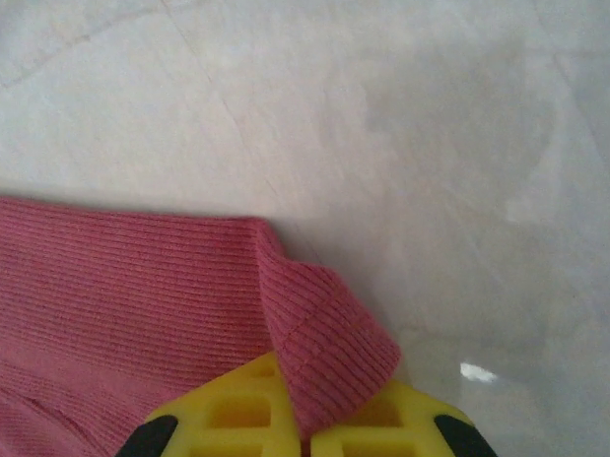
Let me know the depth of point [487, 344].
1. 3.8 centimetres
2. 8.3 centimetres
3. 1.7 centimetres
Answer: 2
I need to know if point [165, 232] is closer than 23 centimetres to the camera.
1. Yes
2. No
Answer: 1
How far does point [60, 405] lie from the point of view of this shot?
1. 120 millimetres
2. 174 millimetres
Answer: 1
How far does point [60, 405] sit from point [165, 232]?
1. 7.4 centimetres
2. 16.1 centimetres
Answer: 1
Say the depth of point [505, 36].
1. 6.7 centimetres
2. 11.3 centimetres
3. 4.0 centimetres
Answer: 1
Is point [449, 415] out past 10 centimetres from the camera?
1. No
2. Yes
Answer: 1
